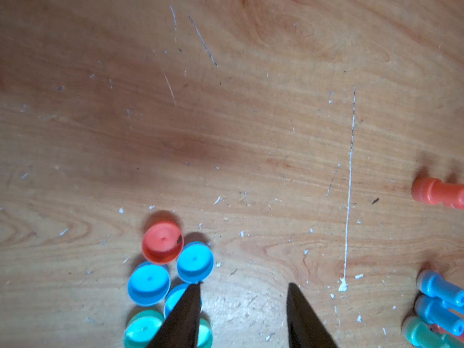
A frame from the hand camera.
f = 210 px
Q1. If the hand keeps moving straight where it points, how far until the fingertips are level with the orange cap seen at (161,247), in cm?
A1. ~4.5 centimetres

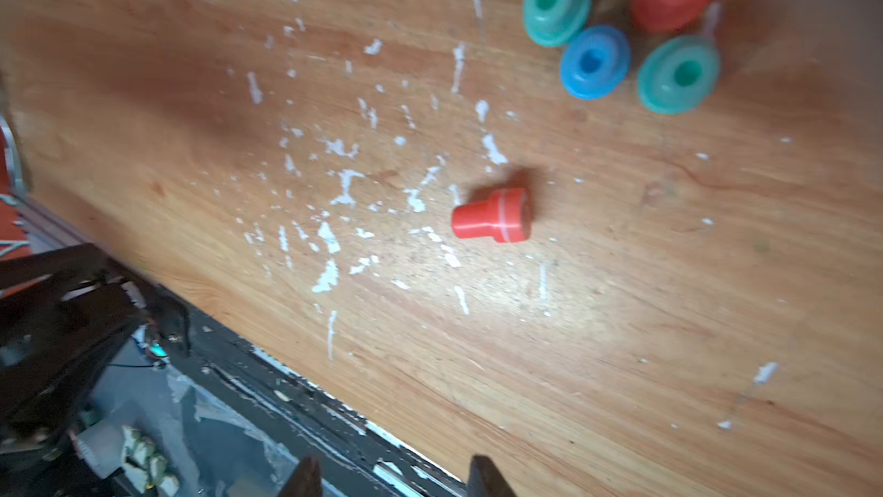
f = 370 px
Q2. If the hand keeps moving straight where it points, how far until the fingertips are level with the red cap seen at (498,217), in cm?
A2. ~11.4 centimetres

